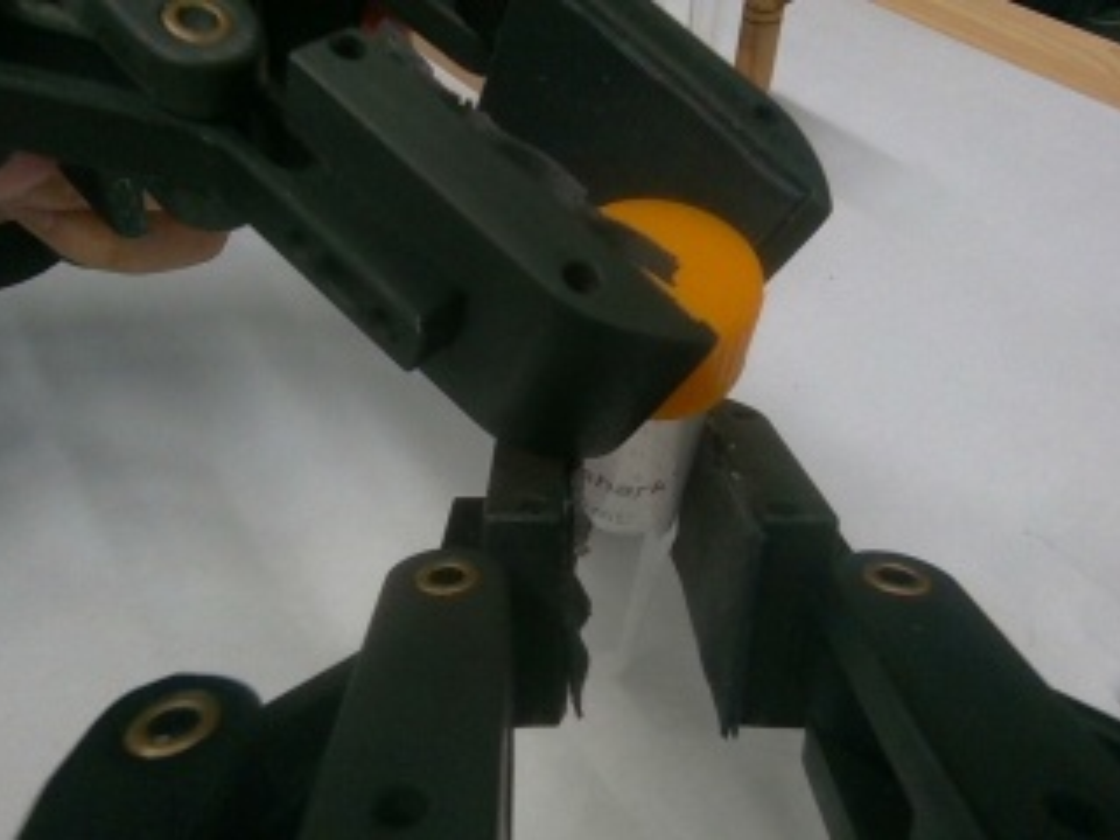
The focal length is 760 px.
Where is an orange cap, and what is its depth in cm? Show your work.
Position in the image: (715, 288)
Endpoints: (673, 203), (722, 396)
Apparent size = √((722 - 673)² + (396 - 203)²) = 199 px
Physical size ≈ 2.2 cm
Distance = focal length · physical size / apparent size = 760 · 2.2 / 199 = 8.4 cm
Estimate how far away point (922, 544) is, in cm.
21.5
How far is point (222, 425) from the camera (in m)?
0.25
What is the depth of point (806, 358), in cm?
25.7
